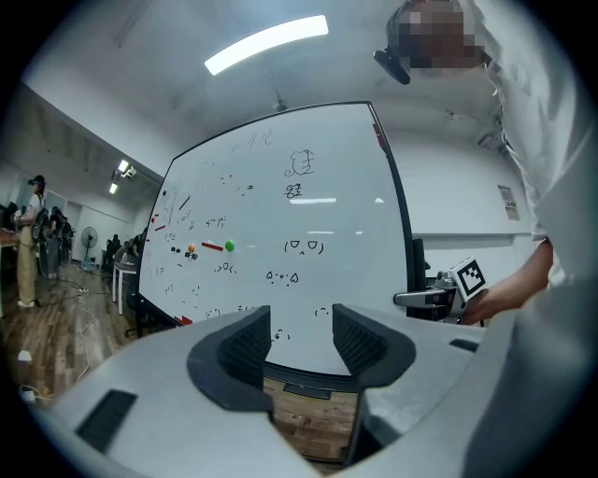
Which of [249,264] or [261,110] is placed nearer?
[249,264]

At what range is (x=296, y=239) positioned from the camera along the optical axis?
13.61 inches

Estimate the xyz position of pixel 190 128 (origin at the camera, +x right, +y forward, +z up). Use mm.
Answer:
(-1948, 1722, 1919)

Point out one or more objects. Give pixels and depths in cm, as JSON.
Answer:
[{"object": "orange magnet", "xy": [192, 248], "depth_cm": 43.9}, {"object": "green magnet", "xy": [228, 245], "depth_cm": 38.7}]

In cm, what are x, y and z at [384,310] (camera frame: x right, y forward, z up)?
(17.9, 25.8, -15.8)

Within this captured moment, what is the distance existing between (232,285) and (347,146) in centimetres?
53.4

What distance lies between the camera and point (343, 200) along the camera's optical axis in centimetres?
34.1

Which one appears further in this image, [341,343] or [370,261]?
[370,261]

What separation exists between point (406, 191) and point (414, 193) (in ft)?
0.314

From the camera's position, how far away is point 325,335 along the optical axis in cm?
27.4

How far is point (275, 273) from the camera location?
33.9 centimetres

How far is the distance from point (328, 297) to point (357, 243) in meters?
0.138

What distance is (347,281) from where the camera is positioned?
29.3 centimetres

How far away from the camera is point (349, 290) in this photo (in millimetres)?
287

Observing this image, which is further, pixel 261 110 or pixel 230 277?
pixel 261 110

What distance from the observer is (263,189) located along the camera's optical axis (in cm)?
41.1

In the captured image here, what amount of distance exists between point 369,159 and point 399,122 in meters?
2.252

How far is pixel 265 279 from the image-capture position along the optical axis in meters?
0.340
